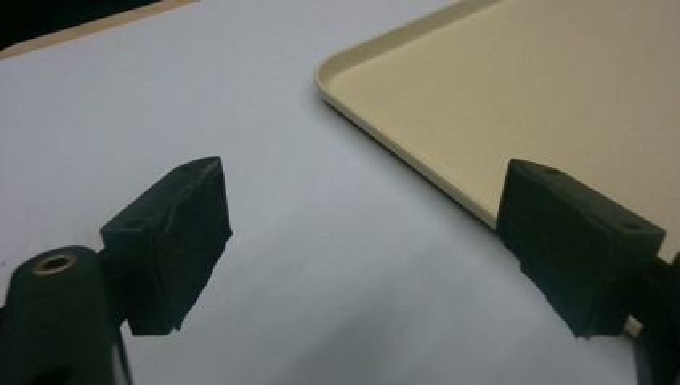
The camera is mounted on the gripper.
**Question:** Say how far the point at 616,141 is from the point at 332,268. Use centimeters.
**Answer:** It comes to 16.7 cm.

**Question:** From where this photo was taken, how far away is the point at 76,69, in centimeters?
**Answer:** It's about 27.7 cm away.

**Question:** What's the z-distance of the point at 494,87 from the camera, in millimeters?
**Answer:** About 223 mm from the camera.

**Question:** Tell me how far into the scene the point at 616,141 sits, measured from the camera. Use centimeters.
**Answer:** Its depth is about 18.6 cm.

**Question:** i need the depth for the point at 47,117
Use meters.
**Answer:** Estimated at 0.236 m.

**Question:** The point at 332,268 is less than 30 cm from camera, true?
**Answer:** yes

